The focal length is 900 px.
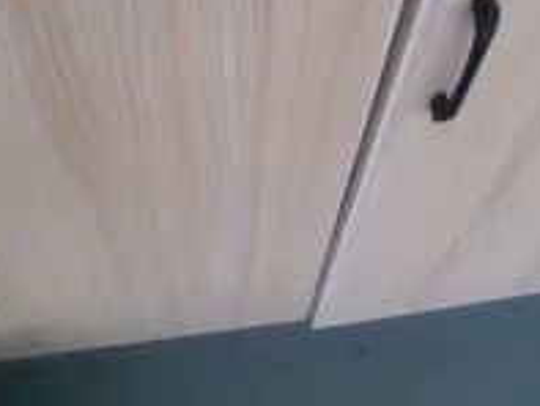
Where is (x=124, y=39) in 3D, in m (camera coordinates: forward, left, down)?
(0.480, 0.080, -0.089)

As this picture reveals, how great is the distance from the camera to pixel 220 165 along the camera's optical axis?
0.666 m

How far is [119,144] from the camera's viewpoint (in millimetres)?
597

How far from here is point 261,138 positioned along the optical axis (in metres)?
0.640

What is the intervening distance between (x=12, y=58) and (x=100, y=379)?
2.312 feet

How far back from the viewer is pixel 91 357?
112.3 centimetres

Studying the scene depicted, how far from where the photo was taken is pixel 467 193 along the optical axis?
80.5 cm

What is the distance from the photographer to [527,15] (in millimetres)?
551

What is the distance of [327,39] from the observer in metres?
0.525

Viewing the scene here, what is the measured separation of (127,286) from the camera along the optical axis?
882 millimetres

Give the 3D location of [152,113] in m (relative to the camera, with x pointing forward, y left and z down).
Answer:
(0.570, 0.077, -0.058)

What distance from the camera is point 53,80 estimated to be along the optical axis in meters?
0.505

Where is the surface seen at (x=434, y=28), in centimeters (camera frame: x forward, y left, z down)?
(53.7, -9.7, -10.5)
